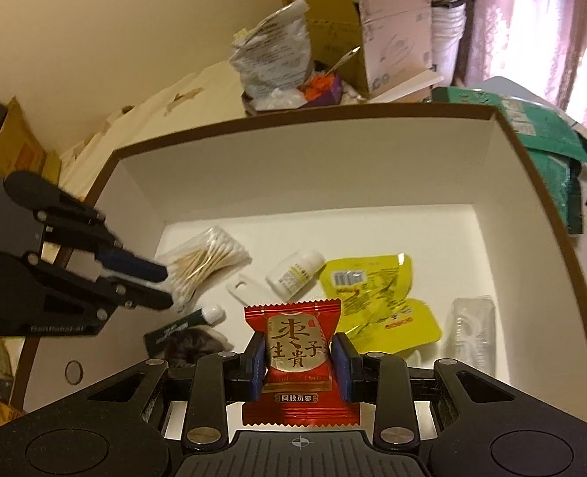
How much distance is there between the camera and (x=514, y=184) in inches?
7.45

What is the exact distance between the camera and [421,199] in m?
0.281

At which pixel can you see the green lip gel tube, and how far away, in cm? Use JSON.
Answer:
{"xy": [195, 320], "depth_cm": 26.7}

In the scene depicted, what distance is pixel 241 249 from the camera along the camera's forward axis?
0.973ft

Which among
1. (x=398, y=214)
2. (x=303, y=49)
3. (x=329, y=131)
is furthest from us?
(x=303, y=49)

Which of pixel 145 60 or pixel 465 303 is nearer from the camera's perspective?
pixel 465 303

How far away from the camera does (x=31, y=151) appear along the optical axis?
1034mm

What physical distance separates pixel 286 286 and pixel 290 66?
0.884 metres

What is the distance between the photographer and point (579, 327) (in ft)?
0.369

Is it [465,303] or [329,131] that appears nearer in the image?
[465,303]

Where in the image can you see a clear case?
[473, 331]

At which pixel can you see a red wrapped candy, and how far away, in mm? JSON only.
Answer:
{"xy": [297, 344], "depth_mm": 117}

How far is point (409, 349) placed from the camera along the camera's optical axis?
20.1 centimetres

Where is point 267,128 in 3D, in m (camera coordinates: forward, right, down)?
(0.247, -0.021, -0.086)

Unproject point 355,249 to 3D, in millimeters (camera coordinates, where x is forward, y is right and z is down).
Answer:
(278, 52, 9)

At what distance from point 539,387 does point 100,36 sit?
5.257 feet

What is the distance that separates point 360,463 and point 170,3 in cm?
156.1

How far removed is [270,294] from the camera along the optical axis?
0.264 metres

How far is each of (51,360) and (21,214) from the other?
120mm

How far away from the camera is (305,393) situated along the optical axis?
0.105 meters
